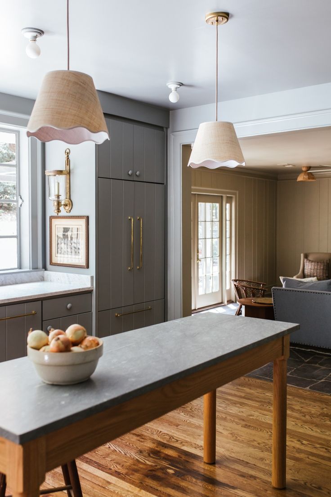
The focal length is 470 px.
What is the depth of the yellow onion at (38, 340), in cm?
158.7
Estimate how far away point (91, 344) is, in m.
1.60
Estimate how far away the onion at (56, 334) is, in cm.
164.0
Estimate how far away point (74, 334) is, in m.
1.61
